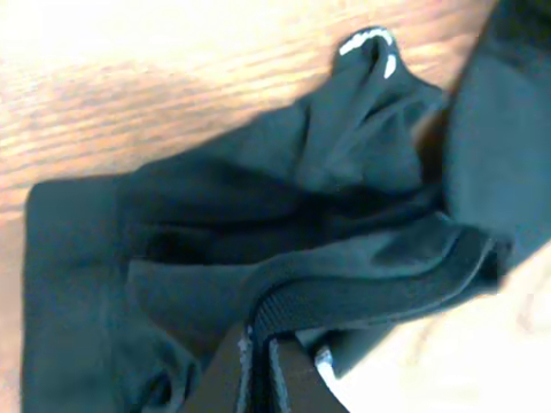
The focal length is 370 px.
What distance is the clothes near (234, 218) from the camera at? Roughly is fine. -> 0.29 m
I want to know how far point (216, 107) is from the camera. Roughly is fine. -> 0.32 m
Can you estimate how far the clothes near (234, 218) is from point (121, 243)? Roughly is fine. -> 0.09 m
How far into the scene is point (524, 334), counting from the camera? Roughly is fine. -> 0.28 m
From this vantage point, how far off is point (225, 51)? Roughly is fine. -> 0.34 m
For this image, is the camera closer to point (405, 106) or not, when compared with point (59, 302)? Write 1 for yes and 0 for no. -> 0
